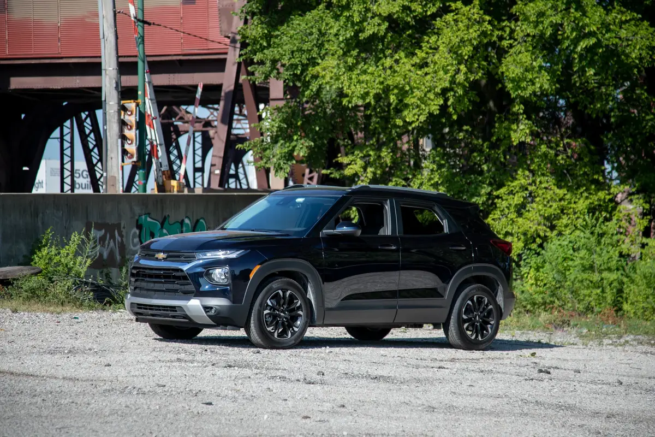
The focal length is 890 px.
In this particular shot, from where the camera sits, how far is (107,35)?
19281 millimetres

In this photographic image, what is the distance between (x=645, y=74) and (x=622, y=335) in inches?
290

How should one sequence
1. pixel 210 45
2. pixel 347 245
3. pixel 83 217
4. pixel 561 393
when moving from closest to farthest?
pixel 561 393
pixel 347 245
pixel 83 217
pixel 210 45

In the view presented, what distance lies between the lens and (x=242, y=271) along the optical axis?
9008 mm

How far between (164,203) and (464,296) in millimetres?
7981

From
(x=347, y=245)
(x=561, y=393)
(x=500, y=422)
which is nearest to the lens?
(x=500, y=422)

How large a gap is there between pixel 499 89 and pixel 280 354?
1152cm

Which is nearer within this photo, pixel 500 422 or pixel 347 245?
pixel 500 422

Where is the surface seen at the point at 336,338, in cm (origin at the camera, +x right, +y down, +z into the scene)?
(12, 159, 1177)

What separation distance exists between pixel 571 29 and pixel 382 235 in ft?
25.5

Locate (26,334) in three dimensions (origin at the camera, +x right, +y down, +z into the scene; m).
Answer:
(-3.60, 1.39, 10.62)

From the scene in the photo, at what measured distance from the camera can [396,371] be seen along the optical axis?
8359 millimetres

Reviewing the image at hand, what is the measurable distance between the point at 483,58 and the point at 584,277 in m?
4.69

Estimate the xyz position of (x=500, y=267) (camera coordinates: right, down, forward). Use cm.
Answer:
(216, 62, 1109)

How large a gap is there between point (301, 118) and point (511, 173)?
536 centimetres

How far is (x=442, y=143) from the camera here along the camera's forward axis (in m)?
19.3

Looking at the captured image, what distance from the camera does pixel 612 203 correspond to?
711 inches

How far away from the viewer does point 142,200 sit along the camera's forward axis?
16812 millimetres

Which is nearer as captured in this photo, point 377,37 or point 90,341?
point 90,341

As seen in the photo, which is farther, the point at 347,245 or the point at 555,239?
the point at 555,239

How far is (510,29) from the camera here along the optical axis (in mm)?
17281

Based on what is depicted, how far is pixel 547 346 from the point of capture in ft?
40.0

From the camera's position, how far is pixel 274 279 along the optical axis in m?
9.25
